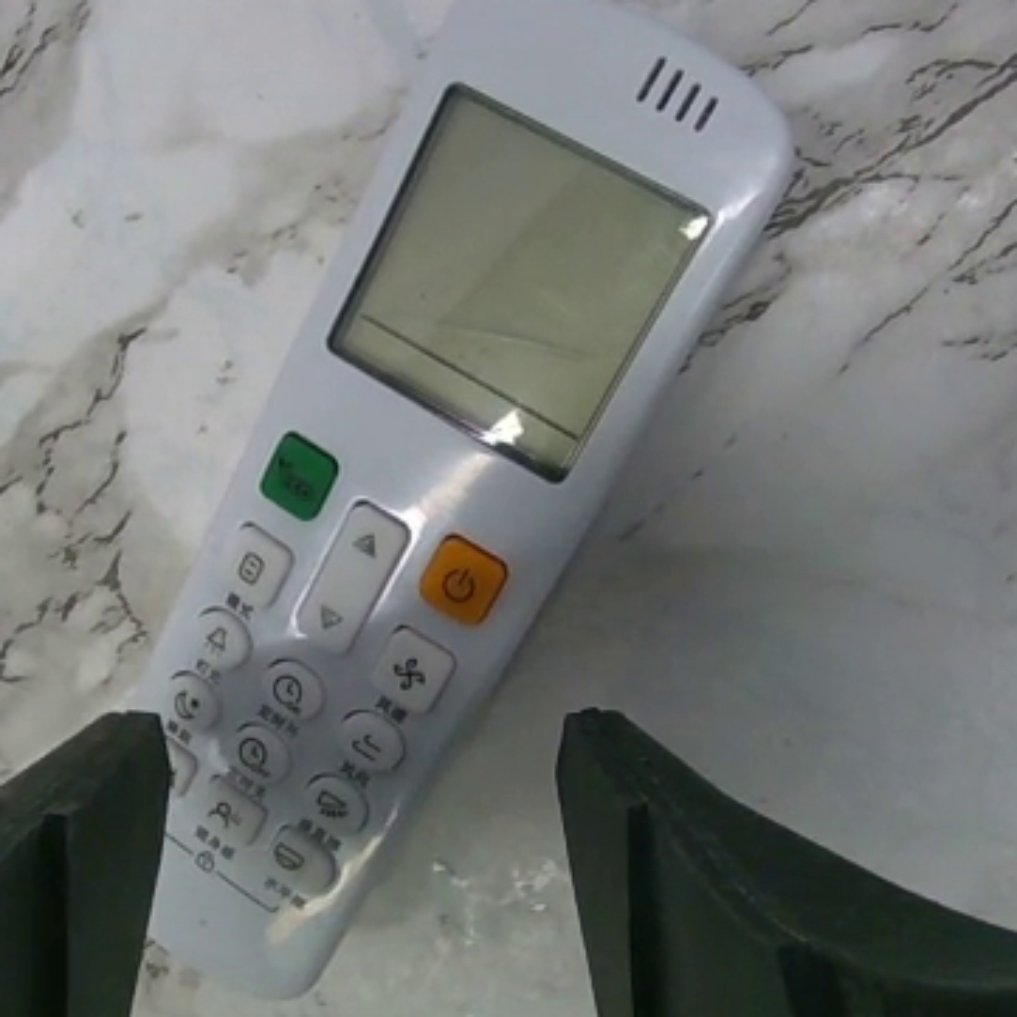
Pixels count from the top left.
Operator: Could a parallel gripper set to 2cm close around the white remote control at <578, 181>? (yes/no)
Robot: No.
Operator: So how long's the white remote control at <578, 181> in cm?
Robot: It's 14.4cm long.
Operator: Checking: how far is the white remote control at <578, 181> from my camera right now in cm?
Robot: Close to 13.1cm.
